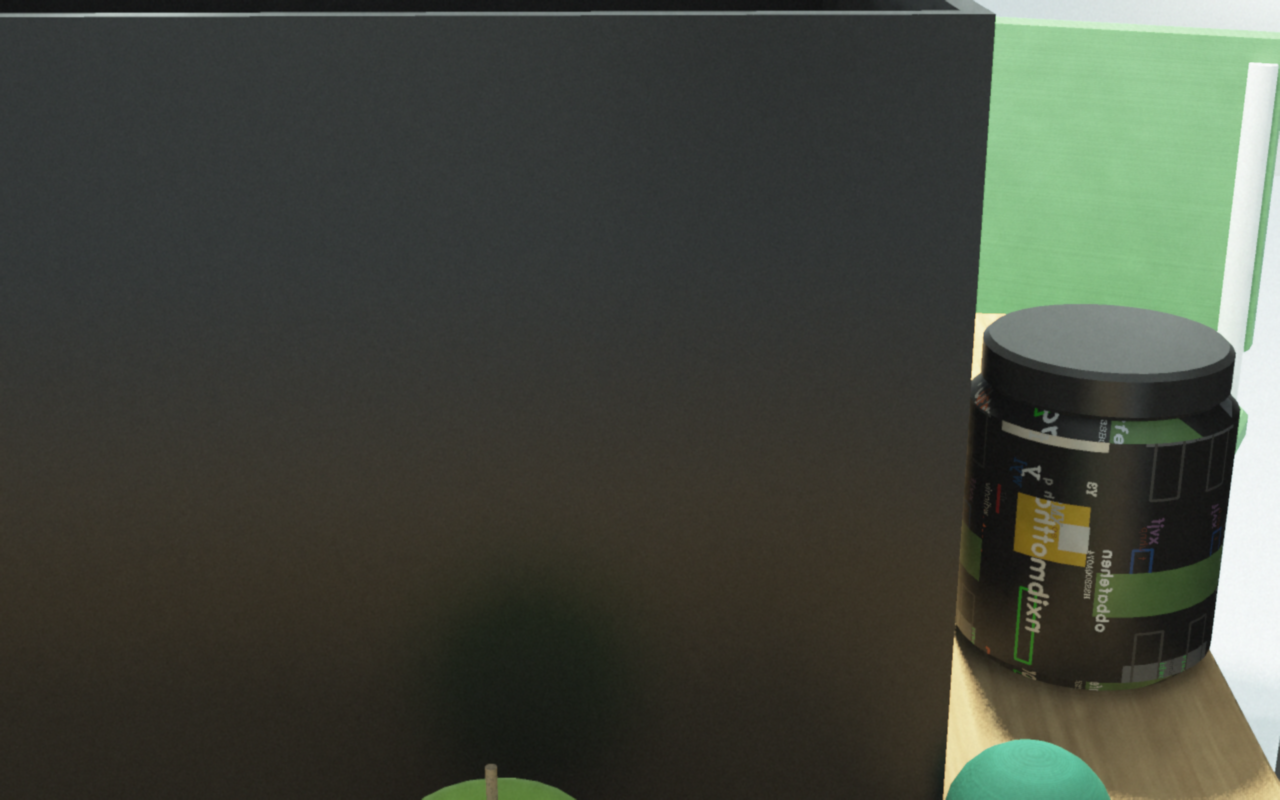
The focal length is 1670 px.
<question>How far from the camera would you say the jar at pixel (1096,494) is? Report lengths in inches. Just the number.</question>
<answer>19.5</answer>
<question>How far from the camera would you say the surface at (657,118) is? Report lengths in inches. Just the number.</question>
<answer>14.4</answer>
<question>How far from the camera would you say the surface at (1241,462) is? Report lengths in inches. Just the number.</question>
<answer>112.6</answer>
